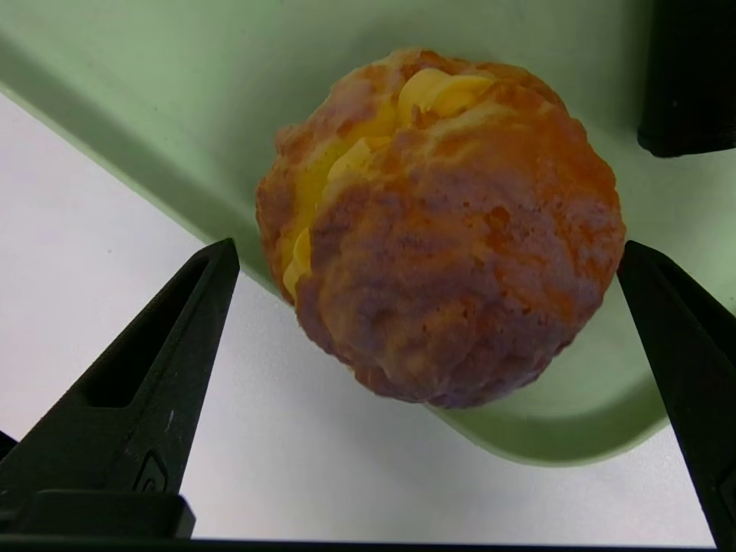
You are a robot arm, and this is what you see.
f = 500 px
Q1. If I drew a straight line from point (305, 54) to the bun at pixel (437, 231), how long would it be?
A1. roughly 7.2 cm

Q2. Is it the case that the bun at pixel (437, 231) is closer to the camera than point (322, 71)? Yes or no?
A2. yes

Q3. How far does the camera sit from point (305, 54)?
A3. roughly 12.6 cm

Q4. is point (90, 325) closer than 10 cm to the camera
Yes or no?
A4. no

